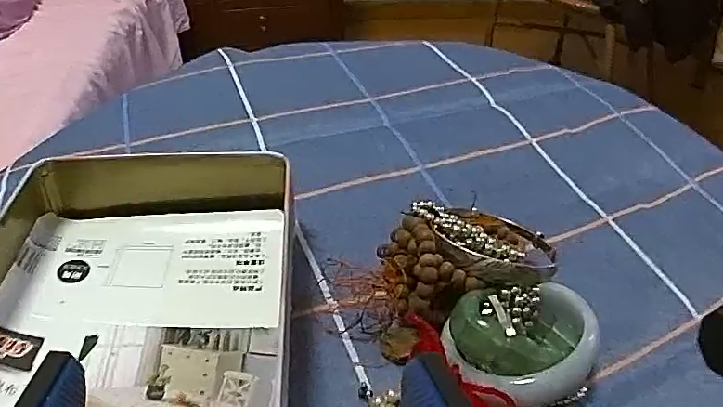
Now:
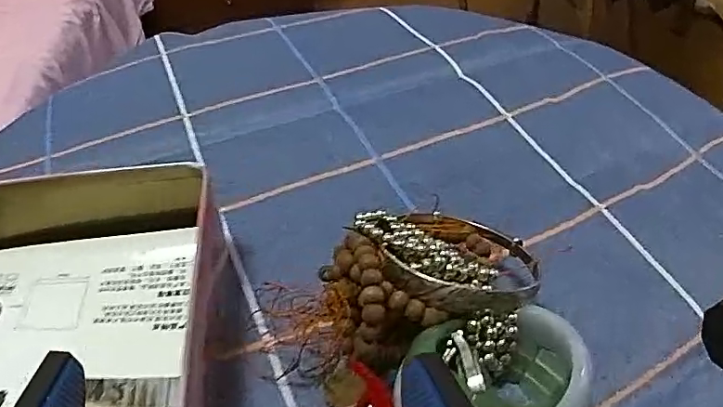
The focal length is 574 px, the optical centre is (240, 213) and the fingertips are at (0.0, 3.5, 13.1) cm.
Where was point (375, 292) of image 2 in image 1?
[431, 258]
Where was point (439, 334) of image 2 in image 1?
[478, 297]
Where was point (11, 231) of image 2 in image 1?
[98, 203]
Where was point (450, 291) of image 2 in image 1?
[488, 263]
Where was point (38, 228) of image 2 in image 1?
[124, 202]
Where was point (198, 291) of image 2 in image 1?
[284, 255]
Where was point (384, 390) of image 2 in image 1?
[435, 337]
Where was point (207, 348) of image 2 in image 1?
[288, 301]
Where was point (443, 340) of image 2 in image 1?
[481, 302]
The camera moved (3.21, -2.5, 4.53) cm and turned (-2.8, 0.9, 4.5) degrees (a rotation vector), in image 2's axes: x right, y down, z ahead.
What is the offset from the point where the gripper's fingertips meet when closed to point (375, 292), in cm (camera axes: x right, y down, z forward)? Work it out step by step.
Match in image 1: (431, 258)
Lens distortion: small
Without the rotation = (431, 258) rotated by (2.8, -0.9, -4.5) degrees = (422, 215)
Parallax in y = 215 − 292 = -77 px
Pixels from centre = 215 − 213 = 2 px
Depth = (focal length × move down − pixels from centre × move ahead) ÷ parallax = (574 × (-2.5) − 2 × 4.53) ÷ (-77) = (-1435 − 9.06) ÷ (-77) = -1444.06 ÷ (-77) = 18.8 cm
Right of the camera ≈ 4.6 cm
Down from the camera ≈ 2.6 cm
Offset = (right, down, depth) − fingertips = (4.6, 2.6, 18.8) − (0.0, 3.5, 13.1) = (4.6, -0.9, 5.7) cm
Between the fingers? no
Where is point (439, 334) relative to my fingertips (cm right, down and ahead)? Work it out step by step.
Match in image 1: (478, 297)
Lens distortion: large, but it has little effect on this depth
Without the rotation = (478, 297) rotated by (2.8, -0.9, -4.5) degrees = (471, 250)
Parallax in y = 250 − 334 = -84 px
Pixels from centre = 250 − 213 = 37 px
Depth = (focal length × move down − pixels from centre × move ahead) ÷ parallax = (574 × (-2.5) − 37 × 4.53) ÷ (-84) = (-1435 − 167.61) ÷ (-84) = -1602.61 ÷ (-84) = 19.1 cm
Right of the camera ≈ 7.1 cm
Down from the camera ≈ 4.3 cm
Offset = (right, down, depth) − fingertips = (7.1, 4.3, 19.1) − (0.0, 3.5, 13.1) = (7.1, 0.8, 6.0) cm
Between the fingers? no
